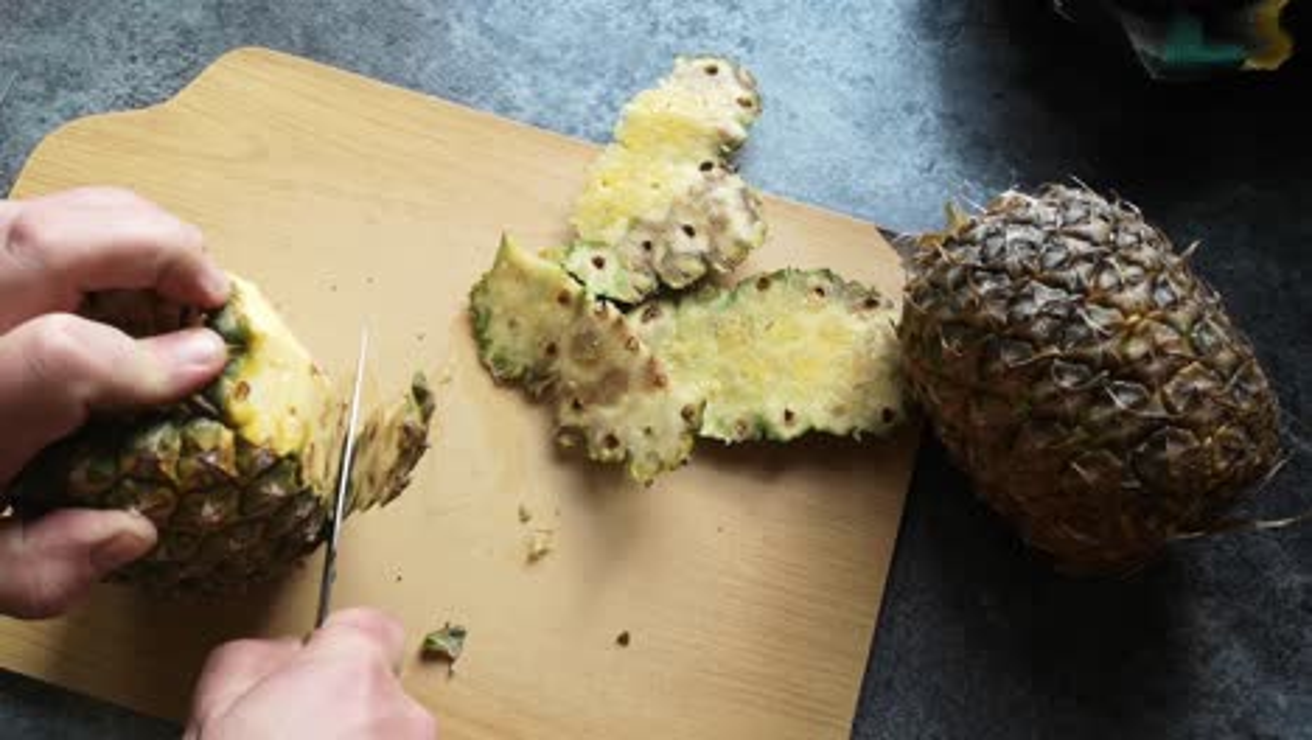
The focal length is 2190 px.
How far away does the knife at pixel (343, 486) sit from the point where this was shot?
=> around 65.6 centimetres
